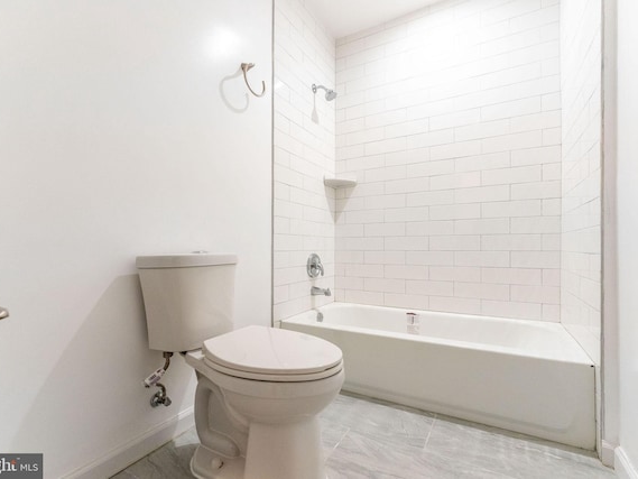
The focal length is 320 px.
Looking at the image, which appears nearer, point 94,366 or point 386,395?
point 94,366

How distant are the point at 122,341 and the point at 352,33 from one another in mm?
2629

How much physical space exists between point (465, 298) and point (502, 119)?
119 cm

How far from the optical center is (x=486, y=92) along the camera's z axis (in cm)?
207

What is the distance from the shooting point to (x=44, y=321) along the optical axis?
38.4 inches

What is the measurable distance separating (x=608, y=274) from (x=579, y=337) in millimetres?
492

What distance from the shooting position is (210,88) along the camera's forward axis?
60.2 inches

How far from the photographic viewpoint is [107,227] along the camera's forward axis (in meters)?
1.13

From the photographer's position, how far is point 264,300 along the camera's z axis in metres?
1.88

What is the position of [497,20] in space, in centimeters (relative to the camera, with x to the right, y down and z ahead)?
(115, -141, 203)

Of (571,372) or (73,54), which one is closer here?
(73,54)

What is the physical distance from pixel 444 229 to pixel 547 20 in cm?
138

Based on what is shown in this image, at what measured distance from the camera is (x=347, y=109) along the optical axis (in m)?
2.57

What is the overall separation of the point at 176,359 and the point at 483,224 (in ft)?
6.33

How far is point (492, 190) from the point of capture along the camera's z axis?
204 cm

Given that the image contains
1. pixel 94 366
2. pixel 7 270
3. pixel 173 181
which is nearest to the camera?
pixel 7 270

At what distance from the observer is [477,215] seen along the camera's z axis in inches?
82.2

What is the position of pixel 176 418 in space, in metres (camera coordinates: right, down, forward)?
(-0.61, 0.77, 1.37)

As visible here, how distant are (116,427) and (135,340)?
0.30 m

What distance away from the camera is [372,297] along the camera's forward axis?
2.44 m

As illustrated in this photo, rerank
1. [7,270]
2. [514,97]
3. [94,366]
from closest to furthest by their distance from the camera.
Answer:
[7,270] → [94,366] → [514,97]

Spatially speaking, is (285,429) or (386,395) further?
(386,395)

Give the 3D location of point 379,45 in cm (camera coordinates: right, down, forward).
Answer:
(47, -149, 243)
